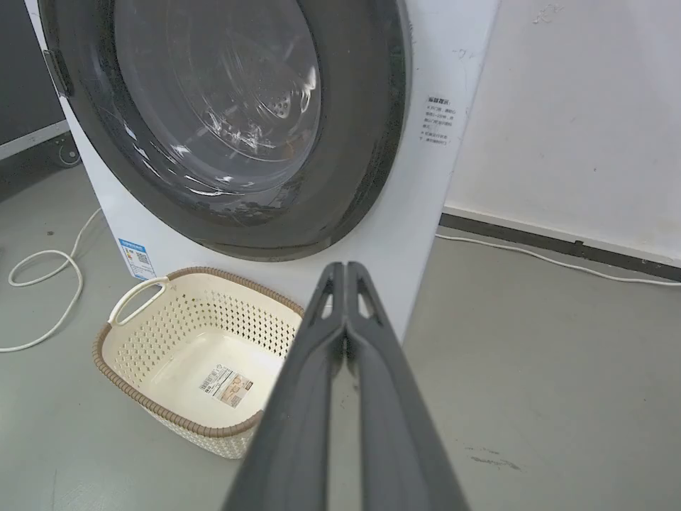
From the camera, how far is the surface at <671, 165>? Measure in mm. 757 millimeters
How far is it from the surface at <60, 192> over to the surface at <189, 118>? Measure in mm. 901 millimeters
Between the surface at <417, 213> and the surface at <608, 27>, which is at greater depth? the surface at <608, 27>
